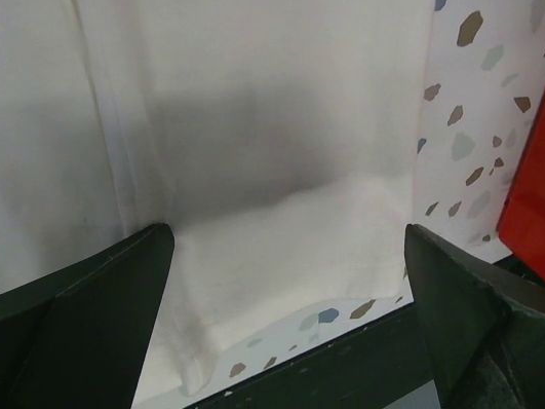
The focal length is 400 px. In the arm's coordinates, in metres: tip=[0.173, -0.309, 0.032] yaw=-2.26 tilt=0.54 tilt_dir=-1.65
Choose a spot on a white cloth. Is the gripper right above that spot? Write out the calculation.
White cloth: at (209, 75)
Going straight down, the gripper lands at: (263, 199)
Error right in the image ~ -0.017 m
Error up in the image ~ 0.055 m
Image right, in the arm's axes = (cos(yaw), sin(yaw)) = (cos(-2.26), sin(-2.26)) = (-0.636, -0.772)
Image up, in the arm's axes = (-sin(yaw), cos(yaw)) = (0.772, -0.636)
Move = error right * image right + error up * image up = -0.017 * (-0.636, -0.772) + 0.055 * (0.772, -0.636) = (0.053, -0.022) m
Target = tip + move = (0.173, -0.309) + (0.053, -0.022) = (0.226, -0.331) m
Length of the move = sqrt(0.053**2 + (-0.022)**2) = 0.057 m
Lined up (within 0.02 m)? 0.057 >= 0.02, so no
